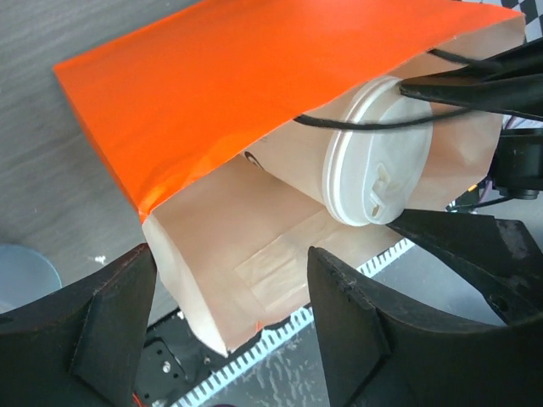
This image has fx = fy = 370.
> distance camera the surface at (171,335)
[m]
It's 0.434 meters away.
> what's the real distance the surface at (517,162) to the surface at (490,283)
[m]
I'd say 0.349 meters.
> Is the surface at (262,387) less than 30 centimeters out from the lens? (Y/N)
N.
